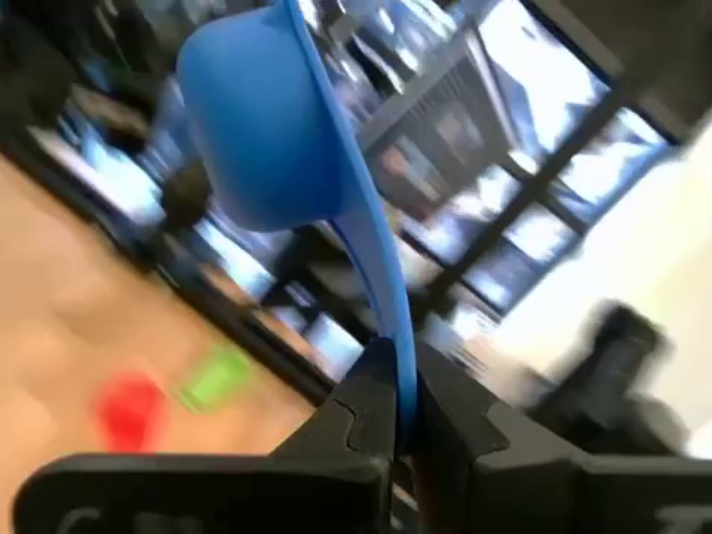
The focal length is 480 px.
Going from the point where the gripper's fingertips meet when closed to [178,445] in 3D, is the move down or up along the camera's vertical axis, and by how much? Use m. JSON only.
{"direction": "down", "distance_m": 0.167}

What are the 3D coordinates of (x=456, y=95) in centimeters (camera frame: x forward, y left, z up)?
(113.1, -23.4, 40.2)

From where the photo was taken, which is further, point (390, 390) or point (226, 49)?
point (226, 49)

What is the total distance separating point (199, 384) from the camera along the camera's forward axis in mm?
576

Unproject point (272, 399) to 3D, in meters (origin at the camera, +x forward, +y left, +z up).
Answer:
(0.691, 0.122, -0.192)

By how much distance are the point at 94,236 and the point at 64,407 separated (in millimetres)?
330

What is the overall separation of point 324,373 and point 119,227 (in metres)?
0.402

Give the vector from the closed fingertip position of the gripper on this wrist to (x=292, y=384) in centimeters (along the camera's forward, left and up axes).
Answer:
(64.4, 10.8, -16.6)

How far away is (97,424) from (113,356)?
0.335 ft

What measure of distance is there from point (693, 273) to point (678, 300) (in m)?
0.134

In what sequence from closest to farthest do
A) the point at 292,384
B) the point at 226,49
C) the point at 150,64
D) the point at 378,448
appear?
the point at 378,448
the point at 226,49
the point at 150,64
the point at 292,384

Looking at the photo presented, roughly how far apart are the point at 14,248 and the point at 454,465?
639 millimetres

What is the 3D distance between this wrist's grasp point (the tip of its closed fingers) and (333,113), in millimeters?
59

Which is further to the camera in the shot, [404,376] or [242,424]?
[242,424]

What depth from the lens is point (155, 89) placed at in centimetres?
49.7

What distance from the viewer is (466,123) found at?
1147 millimetres

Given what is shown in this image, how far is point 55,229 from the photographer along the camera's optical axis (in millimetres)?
638

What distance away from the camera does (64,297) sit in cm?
54.8

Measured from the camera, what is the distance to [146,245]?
0.696 metres

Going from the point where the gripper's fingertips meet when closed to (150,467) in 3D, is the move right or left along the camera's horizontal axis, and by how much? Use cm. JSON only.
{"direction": "left", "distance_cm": 2.4}

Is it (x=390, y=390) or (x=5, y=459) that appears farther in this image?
(x=5, y=459)

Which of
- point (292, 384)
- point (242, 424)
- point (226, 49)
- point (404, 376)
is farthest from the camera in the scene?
point (292, 384)

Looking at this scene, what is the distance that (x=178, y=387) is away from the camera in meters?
0.566

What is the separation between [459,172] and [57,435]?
1.005 m

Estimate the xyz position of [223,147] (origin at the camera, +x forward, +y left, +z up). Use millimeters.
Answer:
(125, 35, 31)

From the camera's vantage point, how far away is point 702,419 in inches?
83.09

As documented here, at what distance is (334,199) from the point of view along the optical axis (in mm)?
130
